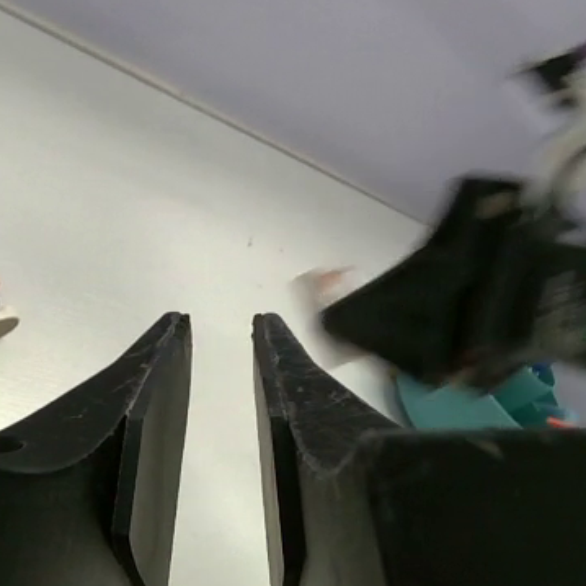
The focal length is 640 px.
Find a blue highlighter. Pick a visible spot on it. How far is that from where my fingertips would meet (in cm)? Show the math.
Where the fingertips would meet: pixel (219, 323), depth ≈ 14.9 cm
Blue highlighter: pixel (524, 400), depth ≈ 57.1 cm
Ahead = object depth - fingertip depth = 57.1 - 14.9 = 42.2 cm
Right of the fingertips ≈ 25.8 cm
Down from the fingertips ≈ 11.5 cm
Distance = √(ahead² + right² + down²) = √(42.2² + 25.8² + 11.5²) = 50.8 cm
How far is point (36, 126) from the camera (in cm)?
51.7
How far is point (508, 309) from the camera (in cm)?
27.3
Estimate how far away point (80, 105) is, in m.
0.57
